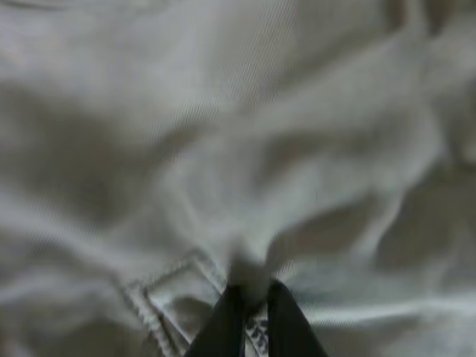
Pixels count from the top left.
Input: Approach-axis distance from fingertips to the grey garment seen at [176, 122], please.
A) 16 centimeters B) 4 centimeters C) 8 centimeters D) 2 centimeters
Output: D
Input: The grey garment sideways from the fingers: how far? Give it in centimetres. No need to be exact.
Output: left by 2 centimeters
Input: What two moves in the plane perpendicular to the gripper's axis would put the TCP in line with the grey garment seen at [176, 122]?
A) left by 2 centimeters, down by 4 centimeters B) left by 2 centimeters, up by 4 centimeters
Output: B
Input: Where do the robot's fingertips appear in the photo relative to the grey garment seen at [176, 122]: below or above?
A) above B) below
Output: B
